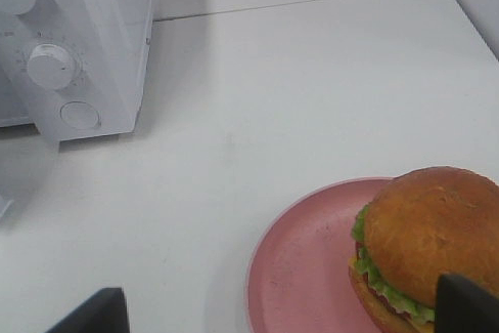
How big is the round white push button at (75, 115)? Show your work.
Physical size ≈ 3.6 cm
Edges: (60, 115), (98, 115)
Size in the image = 98 − 60 = 38 px
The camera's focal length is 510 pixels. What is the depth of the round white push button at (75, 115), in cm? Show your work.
Distance = focal length × physical size ÷ size in the image = 510 × 3.6 ÷ 38 = 48.3 cm
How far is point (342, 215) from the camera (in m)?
0.44
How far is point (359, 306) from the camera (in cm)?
38.4
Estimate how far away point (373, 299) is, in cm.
35.6
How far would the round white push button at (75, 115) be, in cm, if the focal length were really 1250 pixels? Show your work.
Distance = focal length × physical size ÷ size in the image = 1250 × 3.6 ÷ 38 = 118.4 cm
